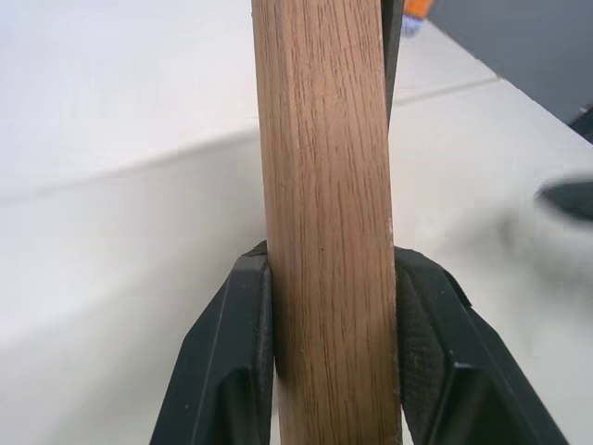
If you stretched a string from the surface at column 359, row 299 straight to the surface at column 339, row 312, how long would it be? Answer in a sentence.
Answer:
Between the surface at column 359, row 299 and the surface at column 339, row 312, the distance is 0.5 cm.
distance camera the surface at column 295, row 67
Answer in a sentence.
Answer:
The z-distance from the camera to the surface at column 295, row 67 is 7.8 cm.
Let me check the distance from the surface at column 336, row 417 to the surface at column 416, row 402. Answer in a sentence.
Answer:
The estimated distance from the surface at column 416, row 402 to the surface at column 336, row 417 is 1.7 cm.
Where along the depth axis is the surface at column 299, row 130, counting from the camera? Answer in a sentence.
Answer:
The surface at column 299, row 130 appears at a camera distance of 7.7 cm.
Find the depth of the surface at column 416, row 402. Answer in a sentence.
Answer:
The surface at column 416, row 402 lies at roughly 6.7 cm from the camera.
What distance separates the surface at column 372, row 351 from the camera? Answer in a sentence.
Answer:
The z-distance from the camera to the surface at column 372, row 351 is 7.3 cm.
